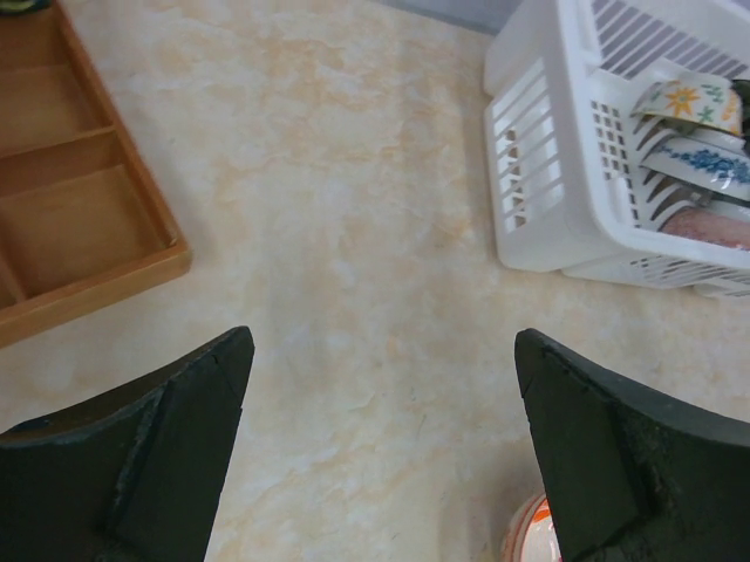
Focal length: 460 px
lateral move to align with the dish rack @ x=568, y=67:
Right 13.1 centimeters.
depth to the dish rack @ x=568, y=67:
32.5 centimeters.
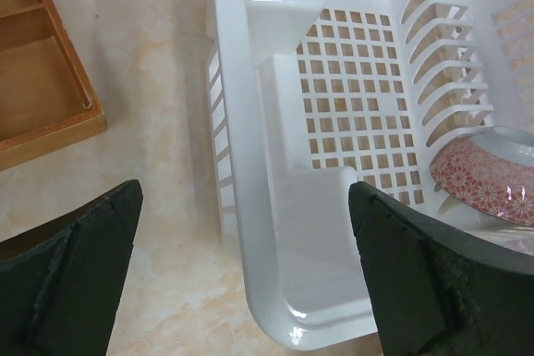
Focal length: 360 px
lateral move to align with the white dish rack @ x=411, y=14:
Right 18.6 centimeters.
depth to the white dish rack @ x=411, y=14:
40.4 centimeters.
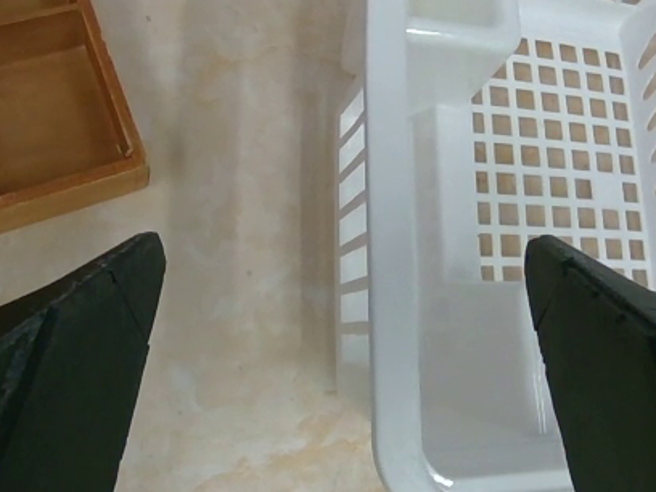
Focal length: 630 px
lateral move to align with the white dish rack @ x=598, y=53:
Right 18.3 centimeters.
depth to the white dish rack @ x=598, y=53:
45.4 centimeters.
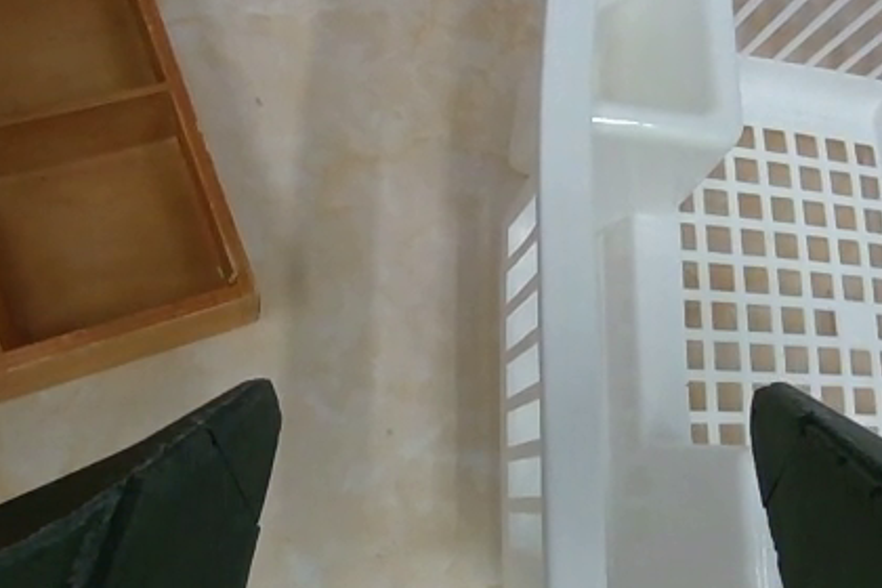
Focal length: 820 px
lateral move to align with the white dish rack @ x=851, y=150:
Right 18.6 centimeters.
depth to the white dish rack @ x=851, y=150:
45.5 centimeters.
